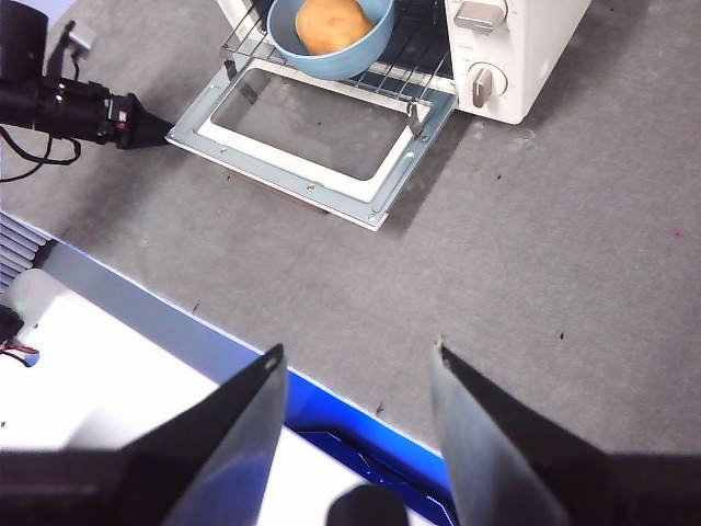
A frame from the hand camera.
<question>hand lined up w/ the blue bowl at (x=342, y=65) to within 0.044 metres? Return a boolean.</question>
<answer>false</answer>
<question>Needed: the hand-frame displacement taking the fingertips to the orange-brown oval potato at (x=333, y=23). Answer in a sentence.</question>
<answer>You'd move 0.022 metres to the left, 0.109 metres up and 0.363 metres forward.</answer>
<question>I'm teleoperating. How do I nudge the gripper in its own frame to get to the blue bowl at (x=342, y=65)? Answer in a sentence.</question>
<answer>Measured from the fingertips in the gripper's own frame, the blue bowl at (x=342, y=65) lies 0.014 metres to the left, 0.076 metres up and 0.350 metres forward.</answer>
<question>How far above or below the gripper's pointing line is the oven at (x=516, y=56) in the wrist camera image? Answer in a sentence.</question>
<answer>The oven at (x=516, y=56) is 0.082 metres up.</answer>
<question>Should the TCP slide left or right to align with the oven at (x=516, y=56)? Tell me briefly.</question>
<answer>Easy: right.</answer>
